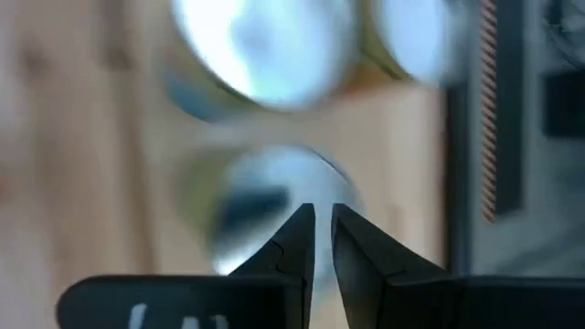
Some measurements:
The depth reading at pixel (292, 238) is 3.0 inches.
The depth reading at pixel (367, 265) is 2.7 inches.
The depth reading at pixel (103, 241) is 8.1 inches.
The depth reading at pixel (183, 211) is 9.0 inches.
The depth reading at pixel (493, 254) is 15.3 inches.
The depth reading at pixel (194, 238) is 9.1 inches.
